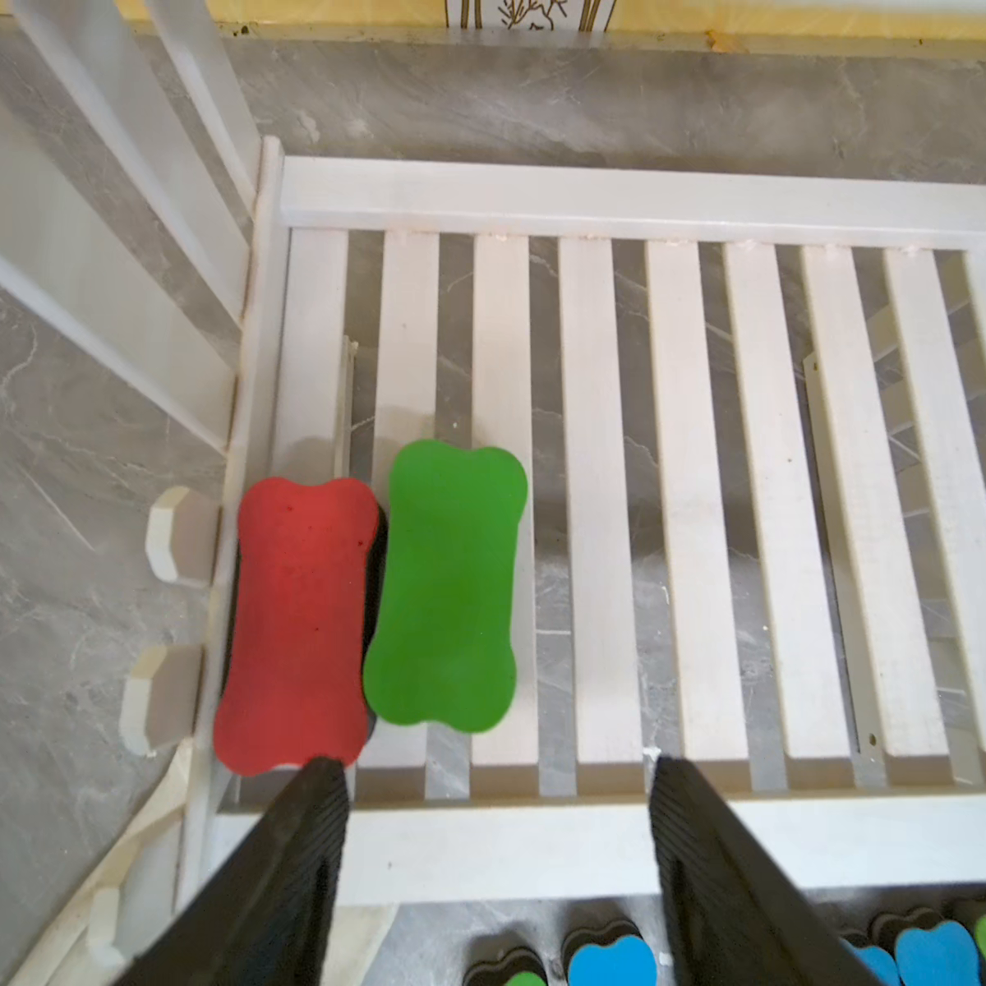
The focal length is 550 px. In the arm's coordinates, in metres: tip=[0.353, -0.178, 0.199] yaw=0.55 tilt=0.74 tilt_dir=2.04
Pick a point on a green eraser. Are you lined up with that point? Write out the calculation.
Green eraser: pixel (439, 659)
Going straight down, the gripper lands at: (477, 743)
Gap right in the picture ≈ -0.010 m
Gap up in the picture ≈ 0.019 m
Picture right, in the arm's axes = (cos(yaw), sin(yaw)) = (cos(0.55), sin(0.55)) = (0.853, 0.523)
Picture up, in the arm's axes = (-sin(yaw), cos(yaw)) = (-0.523, 0.853)
Move = gap right × picture right + gap up × picture up = -0.010 × (0.853, 0.523) + 0.019 × (-0.523, 0.853) = (-0.018, 0.011) m
Goal = tip + move = (0.353, -0.178) + (-0.018, 0.011) = (0.335, -0.167) m
Distance to move = √((-0.018)² + 0.011²) = 0.021 m
Lined up (within 0.02 m)? 0.021 ≥ 0.02, so no
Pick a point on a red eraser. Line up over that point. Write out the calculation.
Red eraser: pixel (291, 710)
Going straight down, the gripper lands at: (477, 743)
Gap right in the picture ≈ -0.046 m
Gap up in the picture ≈ 0.007 m
Picture right, in the arm's axes = (cos(yaw), sin(yaw)) = (cos(0.55), sin(0.55)) = (0.853, 0.523)
Picture up, in the arm's axes = (-sin(yaw), cos(yaw)) = (-0.523, 0.853)
Move = gap right × picture right + gap up × picture up = -0.046 × (0.853, 0.523) + 0.007 × (-0.523, 0.853) = (-0.043, -0.018) m
Goal = tip + move = (0.353, -0.178) + (-0.043, -0.018) = (0.310, -0.196) m
Distance to move = √((-0.043)² + (-0.018)²) = 0.047 m
Lined up already (within 0.02 m)? 0.047 ≥ 0.02, so no
